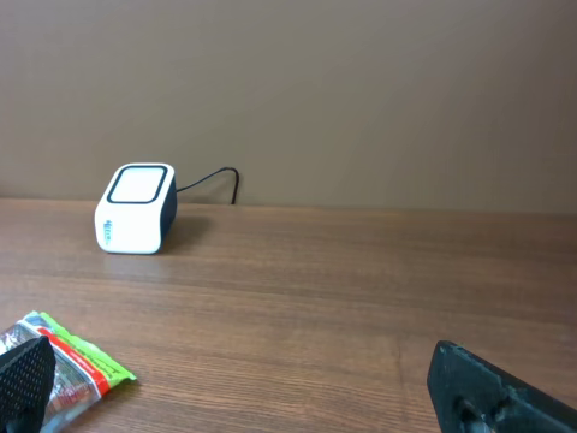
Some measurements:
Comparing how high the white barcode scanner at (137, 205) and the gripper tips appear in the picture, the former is higher.
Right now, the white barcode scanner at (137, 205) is 43.2 cm from the gripper tips.
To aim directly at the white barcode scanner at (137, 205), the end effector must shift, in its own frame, down.
